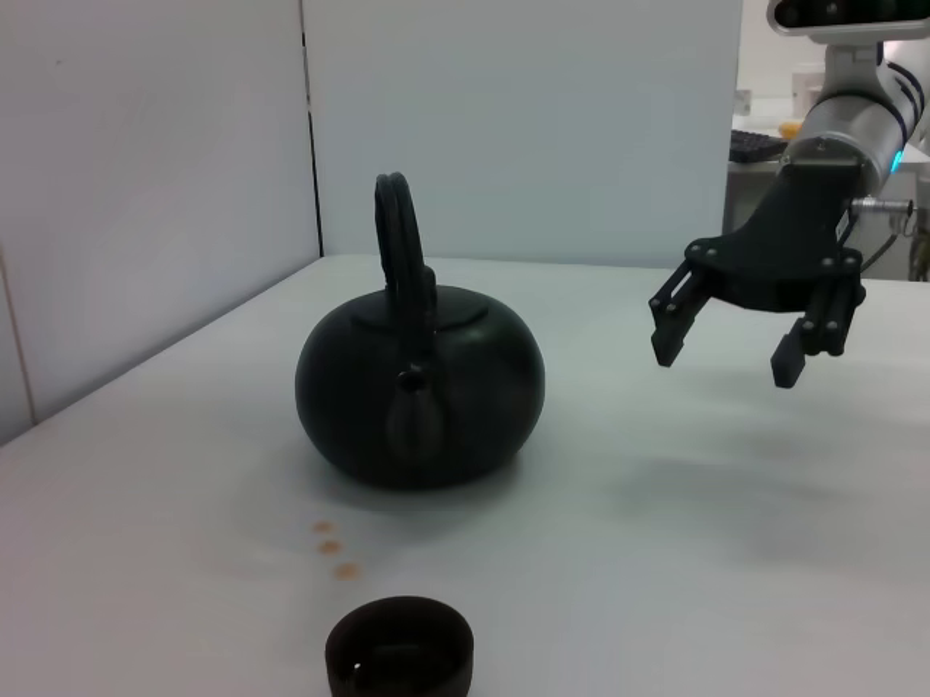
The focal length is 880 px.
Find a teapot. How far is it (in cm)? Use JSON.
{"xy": [422, 378], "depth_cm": 40.0}
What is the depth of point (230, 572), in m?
0.404
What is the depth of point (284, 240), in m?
0.856
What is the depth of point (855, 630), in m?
0.352
